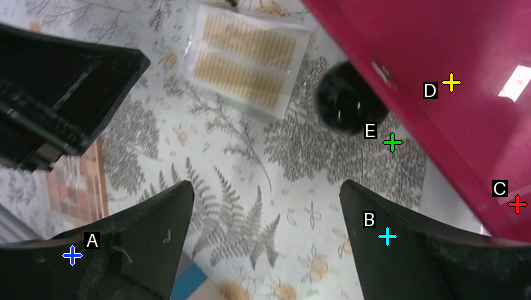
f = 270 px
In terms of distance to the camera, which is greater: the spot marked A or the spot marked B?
spot marked B
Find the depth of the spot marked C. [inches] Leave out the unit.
5.9
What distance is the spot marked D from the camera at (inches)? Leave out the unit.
5.9
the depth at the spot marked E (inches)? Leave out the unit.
6.8
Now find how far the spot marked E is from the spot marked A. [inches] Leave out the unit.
6.7
